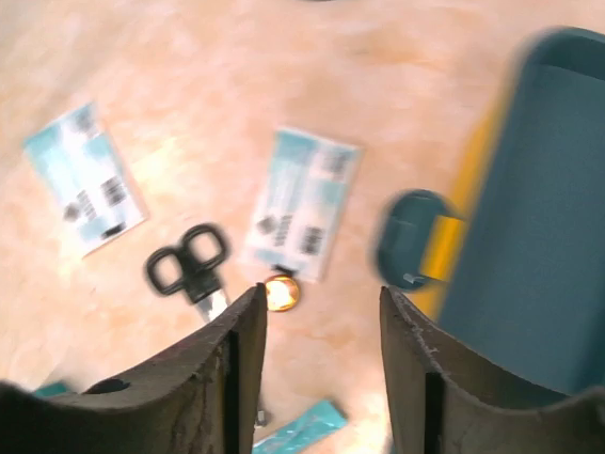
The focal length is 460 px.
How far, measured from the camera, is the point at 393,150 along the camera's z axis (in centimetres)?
32.5

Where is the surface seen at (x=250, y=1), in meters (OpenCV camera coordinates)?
(-0.038, -0.168, 0.348)

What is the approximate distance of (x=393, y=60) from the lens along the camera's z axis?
32.9cm

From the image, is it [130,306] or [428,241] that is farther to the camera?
[130,306]

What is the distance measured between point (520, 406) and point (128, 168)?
33.9 cm

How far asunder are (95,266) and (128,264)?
0.03 meters

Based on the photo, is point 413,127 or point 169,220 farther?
point 169,220

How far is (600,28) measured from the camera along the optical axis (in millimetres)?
310

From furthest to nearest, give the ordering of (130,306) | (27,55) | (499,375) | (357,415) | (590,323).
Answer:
(27,55) → (130,306) → (357,415) → (590,323) → (499,375)

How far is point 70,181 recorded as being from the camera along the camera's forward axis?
0.36 meters

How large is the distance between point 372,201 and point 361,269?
4.9 centimetres

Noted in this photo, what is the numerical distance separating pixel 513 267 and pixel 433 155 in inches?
5.18

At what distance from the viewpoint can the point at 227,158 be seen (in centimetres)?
34.2

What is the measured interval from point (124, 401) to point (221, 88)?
1.022ft

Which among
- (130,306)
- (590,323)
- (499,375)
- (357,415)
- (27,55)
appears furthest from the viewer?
(27,55)

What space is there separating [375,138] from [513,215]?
13.8cm

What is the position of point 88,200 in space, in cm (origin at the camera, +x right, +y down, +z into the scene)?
(-15.9, -2.0, 35.5)

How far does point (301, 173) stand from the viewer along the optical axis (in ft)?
1.09

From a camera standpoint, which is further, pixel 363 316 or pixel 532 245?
pixel 363 316

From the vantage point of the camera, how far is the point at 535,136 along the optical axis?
21.2 centimetres

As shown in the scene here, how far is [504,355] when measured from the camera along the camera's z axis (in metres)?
0.21

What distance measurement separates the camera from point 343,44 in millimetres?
336

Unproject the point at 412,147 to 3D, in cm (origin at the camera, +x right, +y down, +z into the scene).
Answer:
(7.8, -5.6, 32.3)
